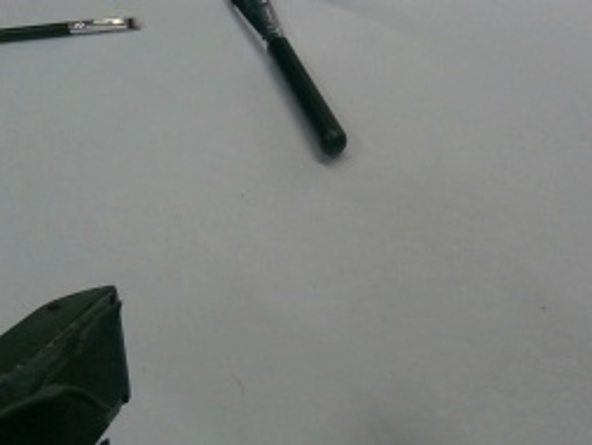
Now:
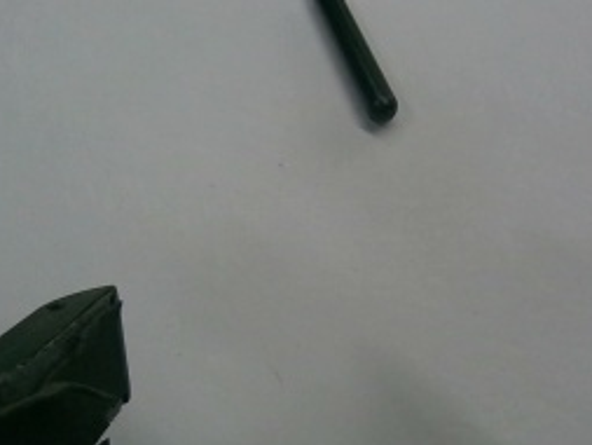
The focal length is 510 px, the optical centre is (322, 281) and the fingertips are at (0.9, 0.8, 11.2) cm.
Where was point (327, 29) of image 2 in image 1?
[281, 79]
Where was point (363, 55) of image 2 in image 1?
[313, 96]
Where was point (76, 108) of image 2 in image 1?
[52, 155]
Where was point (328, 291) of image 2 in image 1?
[289, 304]
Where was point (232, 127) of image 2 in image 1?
[197, 165]
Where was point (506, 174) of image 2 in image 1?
[451, 194]
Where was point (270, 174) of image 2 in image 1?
[232, 204]
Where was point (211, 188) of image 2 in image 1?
[177, 218]
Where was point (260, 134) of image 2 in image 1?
[223, 170]
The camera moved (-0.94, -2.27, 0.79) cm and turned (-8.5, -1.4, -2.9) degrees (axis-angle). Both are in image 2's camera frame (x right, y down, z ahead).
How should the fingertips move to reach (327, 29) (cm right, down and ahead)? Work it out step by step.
In image 1: (281, 79)
Lens distortion: small
Without the rotation = (281, 79) rotated by (8.5, 1.4, 2.9) degrees = (304, -16)
Parallax in y = -16 − 29 = -45 px
Pixels from centre = -16 − 281 = -297 px
Depth = (focal length × move down − pixels from centre × move ahead) / parallax = (510 × (-2.27) − (-297) × 0.79) / (-45) = (-1157.7 − (-234.63)) / (-45) = -923.07 / (-45) = 20.5 cm
Right of the camera = (x − centre x) × depth / focal length = (327 − 322) × 20.5 / 510 = 0.2 cm
Down from the camera = (y − centre y) × depth / focal length = (29 − 281) × 20.5 / 510 = -10.1 cm
From the fingertips = (right, down, depth) − fingertips = (0.2, -10.1, 20.5) − (0.9, 0.8, 11.2) = (-0.7, -10.9, 9.3) cm
Is that point where the fingertips would close? no
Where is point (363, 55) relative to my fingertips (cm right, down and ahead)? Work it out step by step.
In image 1: (313, 96)
Lens distortion: small
Without the rotation = (313, 96) rotated by (8.5, 1.4, 2.9) degrees = (337, 5)
Parallax in y = 5 − 55 = -50 px
Pixels from centre = 5 − 281 = -276 px
Depth = (focal length × move down − pixels from centre × move ahead) / parallax = (510 × (-2.27) − (-276) × 0.79) / (-50) = (-1157.7 − (-218.04)) / (-50) = -939.66 / (-50) = 18.8 cm
Right of the camera = (x − centre x) × depth / focal length = (363 − 322) × 18.8 / 510 = 1.5 cm
Down from the camera = (y − centre y) × depth / focal length = (55 − 281) × 18.8 / 510 = -8.3 cm
From the fingertips = (right, down, depth) − fingertips = (1.5, -8.3, 18.8) − (0.9, 0.8, 11.2) = (0.6, -9.1, 7.6) cm
Is that point where the fingertips would close? no
